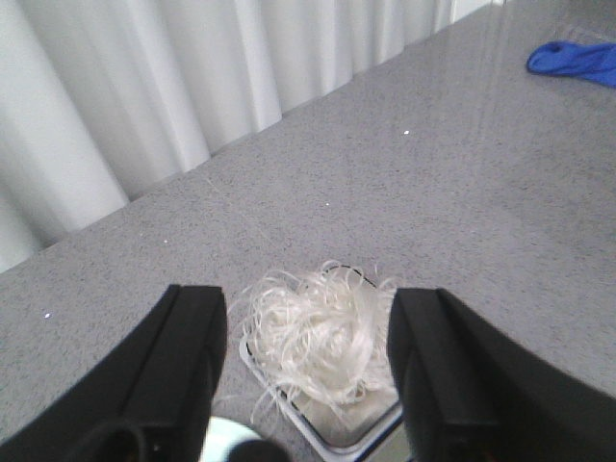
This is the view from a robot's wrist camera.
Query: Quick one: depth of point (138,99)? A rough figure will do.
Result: About 23 inches
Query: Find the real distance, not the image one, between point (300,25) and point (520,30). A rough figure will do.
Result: About 17 inches
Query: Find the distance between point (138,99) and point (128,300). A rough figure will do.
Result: About 10 inches
